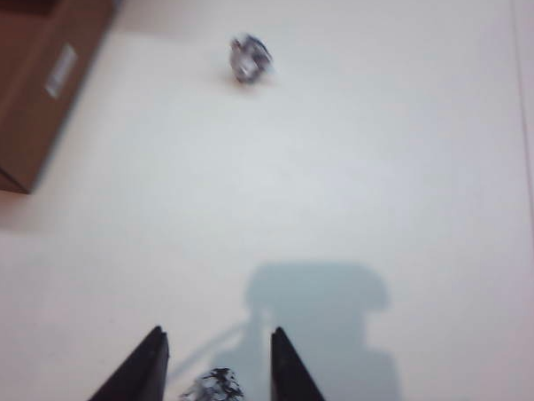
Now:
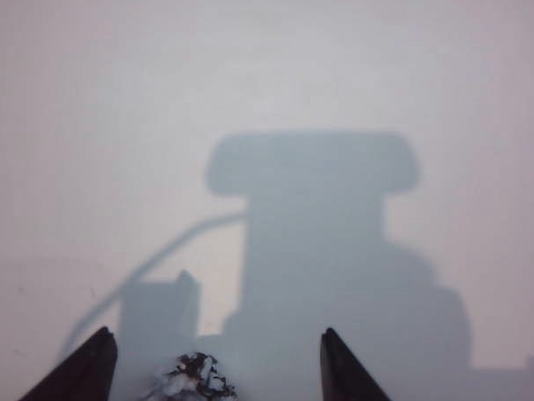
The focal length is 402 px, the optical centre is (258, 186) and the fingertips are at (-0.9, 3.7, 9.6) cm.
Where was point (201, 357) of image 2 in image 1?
[226, 369]
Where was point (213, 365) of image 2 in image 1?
[232, 374]
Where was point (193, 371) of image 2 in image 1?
[221, 375]
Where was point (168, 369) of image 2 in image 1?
[206, 375]
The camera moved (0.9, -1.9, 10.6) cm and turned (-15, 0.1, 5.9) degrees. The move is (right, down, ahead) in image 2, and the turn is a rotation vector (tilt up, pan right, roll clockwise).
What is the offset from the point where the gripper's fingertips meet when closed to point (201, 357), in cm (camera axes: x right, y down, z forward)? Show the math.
Same point in image 1: (226, 369)
Lens distortion: small
Without the rotation = (226, 369) rotated by (15, -0.1, -5.9) degrees = (240, 255)
Disparity in y = 255 - 357 = -102 px
Pixels from centre = 255 - 186 = 69 px
Depth = (focal length · move down - pixels from centre · move ahead) / disparity = (402 · (-1.9) - 69 · 10.6) / (-102) = (-763.8 - 731.4) / (-102) = -1495.2 / (-102) = 14.7 cm
Right of the camera = (x - centre x) · depth / focal length = (201 - 258) · 14.7 / 402 = -2.1 cm
Down from the camera = (y - centre y) · depth / focal length = (357 - 186) · 14.7 / 402 = 6.3 cm
Offset = (right, down, depth) - fingertips = (-2.1, 6.3, 14.7) - (-0.9, 3.7, 9.6) = (-1.2, 2.6, 5.1) cm
Is that point where the fingertips would close? no
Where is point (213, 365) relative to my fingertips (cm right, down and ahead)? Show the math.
Same point in image 1: (232, 374)
Lens distortion: small
Without the rotation = (232, 374) rotated by (15, -0.1, -5.9) degrees = (246, 259)
Disparity in y = 259 - 365 = -106 px
Pixels from centre = 259 - 186 = 73 px
Depth = (focal length · move down - pixels from centre · move ahead) / disparity = (402 · (-1.9) - 73 · 10.6) / (-106) = (-763.8 - 773.8) / (-106) = -1537.6 / (-106) = 14.5 cm
Right of the camera = (x - centre x) · depth / focal length = (213 - 258) · 14.5 / 402 = -1.6 cm
Down from the camera = (y - centre y) · depth / focal length = (365 - 186) · 14.5 / 402 = 6.5 cm
Offset = (right, down, depth) - fingertips = (-1.6, 6.5, 14.5) - (-0.9, 3.7, 9.6) = (-0.7, 2.8, 4.9) cm
Is that point where the fingertips would close? no
